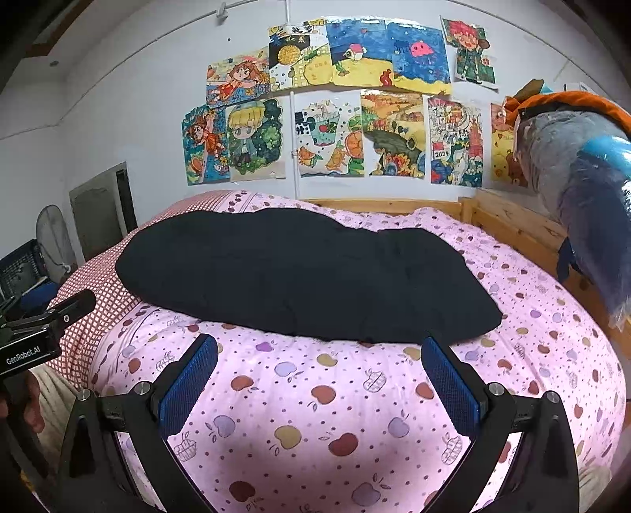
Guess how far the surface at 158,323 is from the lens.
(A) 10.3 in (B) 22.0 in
A
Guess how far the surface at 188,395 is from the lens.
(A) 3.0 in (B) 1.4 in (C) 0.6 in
A
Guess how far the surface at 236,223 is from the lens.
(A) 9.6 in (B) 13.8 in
B
